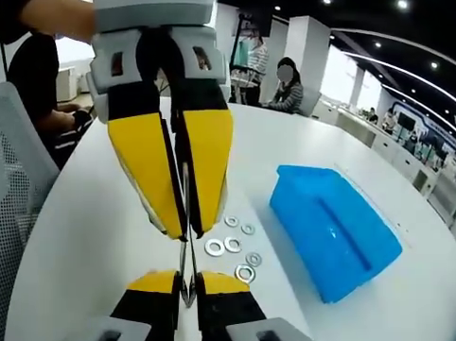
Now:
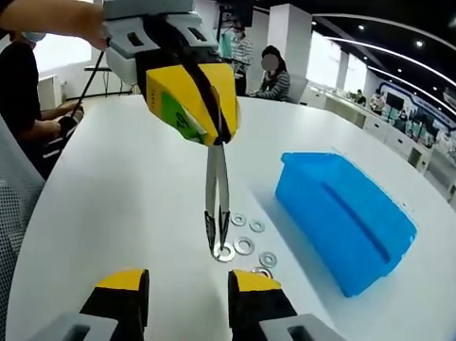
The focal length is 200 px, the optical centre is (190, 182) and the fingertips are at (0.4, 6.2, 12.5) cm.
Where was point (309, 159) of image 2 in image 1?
[304, 172]
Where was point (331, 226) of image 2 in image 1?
[315, 235]
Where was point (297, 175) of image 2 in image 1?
[291, 187]
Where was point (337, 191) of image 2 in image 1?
[329, 205]
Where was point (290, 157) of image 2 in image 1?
[286, 169]
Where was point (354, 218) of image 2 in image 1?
[342, 232]
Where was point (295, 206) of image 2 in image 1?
[286, 215]
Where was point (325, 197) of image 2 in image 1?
[317, 210]
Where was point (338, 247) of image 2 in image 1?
[320, 255]
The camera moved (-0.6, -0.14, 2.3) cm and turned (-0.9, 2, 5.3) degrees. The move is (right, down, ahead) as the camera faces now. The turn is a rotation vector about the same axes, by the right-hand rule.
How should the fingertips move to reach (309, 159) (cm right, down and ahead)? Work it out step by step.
Same point in image 1: (304, 172)
Lens distortion: too large to triangulate
Depth ≈ 21.5 cm
Right of the camera ≈ 14.8 cm
Down from the camera ≈ -2.8 cm
Offset = (right, down, depth) − fingertips = (14.8, -2.8, 21.5) − (0.4, 6.2, 12.5) = (14.4, -9.0, 9.0) cm
Between the fingers? no
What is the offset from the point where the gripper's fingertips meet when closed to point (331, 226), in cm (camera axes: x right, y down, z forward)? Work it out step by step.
Same point in image 1: (315, 235)
Lens distortion: too large to triangulate
Depth ≈ 14.1 cm
Right of the camera ≈ 12.4 cm
Down from the camera ≈ 3.9 cm
Offset = (right, down, depth) − fingertips = (12.4, 3.9, 14.1) − (0.4, 6.2, 12.5) = (12.0, -2.3, 1.6) cm
Between the fingers? no
